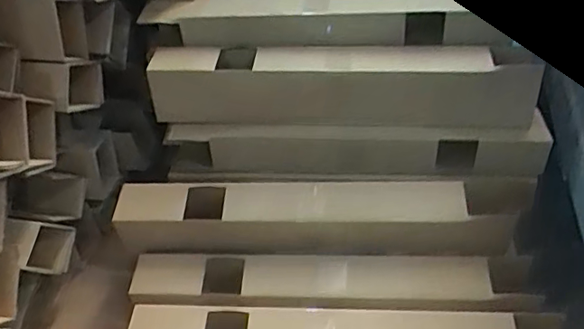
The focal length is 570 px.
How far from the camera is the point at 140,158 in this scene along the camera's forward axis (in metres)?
1.209

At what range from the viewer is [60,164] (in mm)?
1082

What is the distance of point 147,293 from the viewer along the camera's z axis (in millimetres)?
958

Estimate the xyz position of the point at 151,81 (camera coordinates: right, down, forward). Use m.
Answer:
(-0.262, -0.154, 1.061)

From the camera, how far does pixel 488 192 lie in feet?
3.278

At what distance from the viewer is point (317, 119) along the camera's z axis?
3.290ft

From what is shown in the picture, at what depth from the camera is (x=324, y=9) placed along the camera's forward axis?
1040mm

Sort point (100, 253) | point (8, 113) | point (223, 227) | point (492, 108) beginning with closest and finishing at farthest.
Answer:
point (8, 113) < point (223, 227) < point (100, 253) < point (492, 108)

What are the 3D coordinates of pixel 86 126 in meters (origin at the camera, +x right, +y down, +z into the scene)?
(-0.402, -0.073, 1.113)

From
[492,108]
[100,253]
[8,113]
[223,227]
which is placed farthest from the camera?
[492,108]

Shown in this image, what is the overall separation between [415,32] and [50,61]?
2.074ft

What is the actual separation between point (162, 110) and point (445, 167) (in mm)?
545

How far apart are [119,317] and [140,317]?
0.343ft

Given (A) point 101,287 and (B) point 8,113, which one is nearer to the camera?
(B) point 8,113

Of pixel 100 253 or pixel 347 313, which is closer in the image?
pixel 347 313

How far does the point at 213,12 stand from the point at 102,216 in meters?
0.440

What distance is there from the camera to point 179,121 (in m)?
1.066

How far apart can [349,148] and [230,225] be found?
0.249 m

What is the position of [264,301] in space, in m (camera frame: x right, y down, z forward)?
(-0.045, 0.223, 0.927)

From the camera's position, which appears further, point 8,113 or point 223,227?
point 223,227

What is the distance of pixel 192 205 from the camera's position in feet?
3.364

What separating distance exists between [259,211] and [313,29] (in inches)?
13.24

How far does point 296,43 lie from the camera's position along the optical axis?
1.043 m
